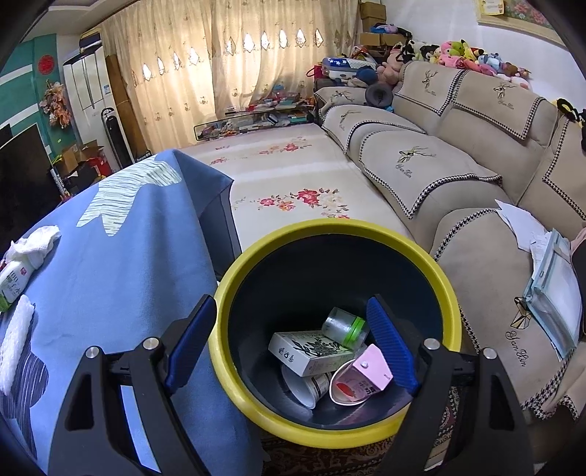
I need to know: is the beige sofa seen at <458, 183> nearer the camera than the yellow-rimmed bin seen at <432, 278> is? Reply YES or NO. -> NO.
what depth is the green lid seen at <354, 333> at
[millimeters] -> Approximately 316 millimeters.
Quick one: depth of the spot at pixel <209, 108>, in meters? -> Approximately 2.246 meters.
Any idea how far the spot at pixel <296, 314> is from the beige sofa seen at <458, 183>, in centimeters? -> Approximately 76.4 centimeters.
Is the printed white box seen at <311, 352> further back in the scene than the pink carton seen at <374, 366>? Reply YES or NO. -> YES.
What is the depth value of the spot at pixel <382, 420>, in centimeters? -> Approximately 11.9 centimeters.
